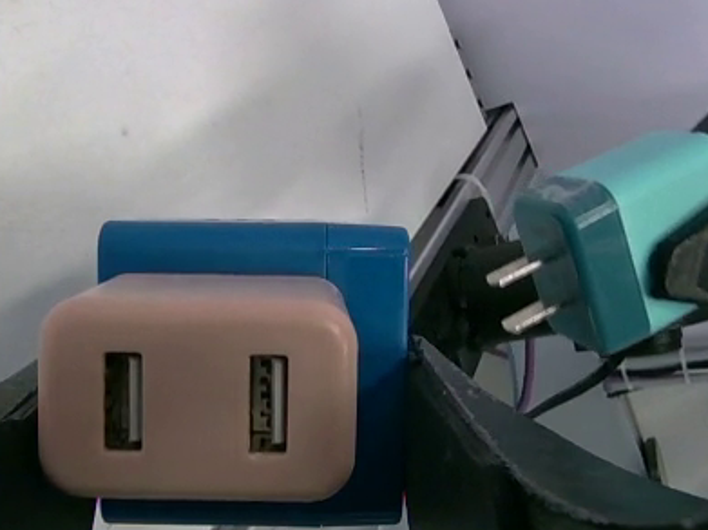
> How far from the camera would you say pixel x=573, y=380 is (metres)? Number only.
0.669
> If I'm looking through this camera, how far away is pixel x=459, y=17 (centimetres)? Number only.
67.3
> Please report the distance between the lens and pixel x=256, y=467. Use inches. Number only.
3.4
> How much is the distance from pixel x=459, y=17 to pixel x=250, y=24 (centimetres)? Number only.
37.9
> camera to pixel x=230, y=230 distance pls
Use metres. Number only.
0.130
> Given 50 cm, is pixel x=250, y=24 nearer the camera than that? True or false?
true
